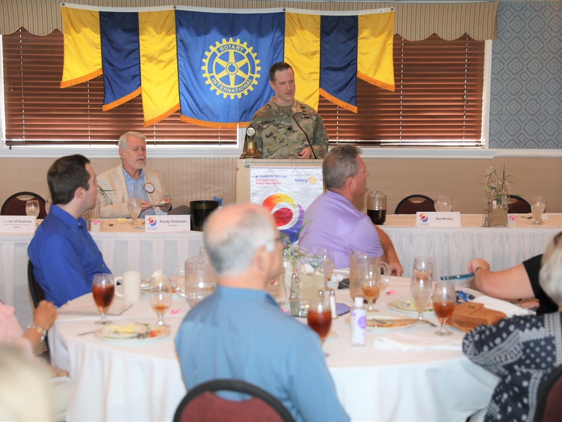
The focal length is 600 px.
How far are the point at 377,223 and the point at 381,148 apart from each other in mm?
2510

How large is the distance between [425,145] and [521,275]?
4740mm

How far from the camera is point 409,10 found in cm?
641

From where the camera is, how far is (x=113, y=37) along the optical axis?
240 inches

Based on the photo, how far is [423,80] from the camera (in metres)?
6.70

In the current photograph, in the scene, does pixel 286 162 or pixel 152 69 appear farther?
pixel 152 69

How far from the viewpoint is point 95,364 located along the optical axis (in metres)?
1.90

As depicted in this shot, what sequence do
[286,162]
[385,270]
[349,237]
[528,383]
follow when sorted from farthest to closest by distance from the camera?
1. [286,162]
2. [349,237]
3. [385,270]
4. [528,383]

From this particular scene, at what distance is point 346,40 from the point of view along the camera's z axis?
248 inches

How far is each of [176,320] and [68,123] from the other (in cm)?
491

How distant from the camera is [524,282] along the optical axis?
225cm

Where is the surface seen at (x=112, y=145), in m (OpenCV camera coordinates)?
(-1.83, -0.71, 6.53)

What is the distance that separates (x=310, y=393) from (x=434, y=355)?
0.61 meters

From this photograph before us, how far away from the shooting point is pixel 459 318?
6.67ft

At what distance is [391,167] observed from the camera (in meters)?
6.71

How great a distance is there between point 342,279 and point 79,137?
4643mm

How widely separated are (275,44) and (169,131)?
1.47 meters

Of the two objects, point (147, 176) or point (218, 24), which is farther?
point (218, 24)

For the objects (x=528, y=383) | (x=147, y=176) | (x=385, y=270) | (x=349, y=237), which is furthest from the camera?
(x=147, y=176)

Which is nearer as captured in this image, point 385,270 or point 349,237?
point 385,270

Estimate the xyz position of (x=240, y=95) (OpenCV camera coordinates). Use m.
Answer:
(-0.42, -1.20, 6.30)

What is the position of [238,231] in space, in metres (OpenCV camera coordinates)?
(-0.10, 0.05, 1.45)

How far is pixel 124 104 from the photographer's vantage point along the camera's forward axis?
6.45 m
